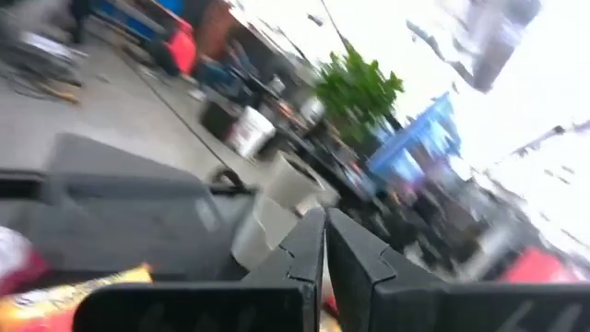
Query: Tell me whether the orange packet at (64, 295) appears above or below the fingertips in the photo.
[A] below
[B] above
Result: A
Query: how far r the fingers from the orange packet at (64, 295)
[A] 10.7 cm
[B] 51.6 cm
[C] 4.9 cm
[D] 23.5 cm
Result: D
